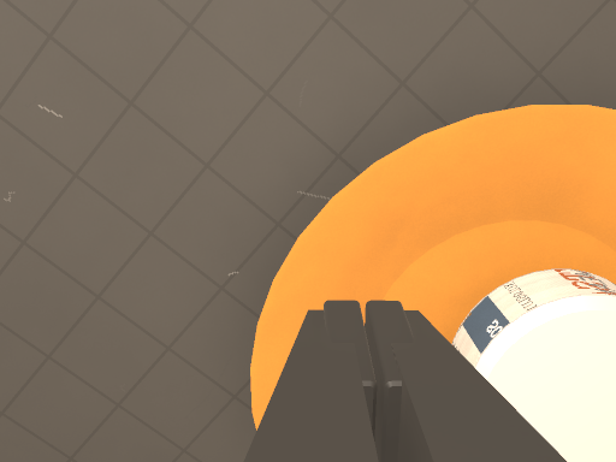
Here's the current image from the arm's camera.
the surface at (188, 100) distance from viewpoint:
216 mm.
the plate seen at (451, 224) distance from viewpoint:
225 mm.
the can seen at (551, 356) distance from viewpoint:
205 mm.
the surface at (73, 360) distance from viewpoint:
246 mm.
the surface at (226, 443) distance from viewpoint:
259 mm.
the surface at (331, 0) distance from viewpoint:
207 mm.
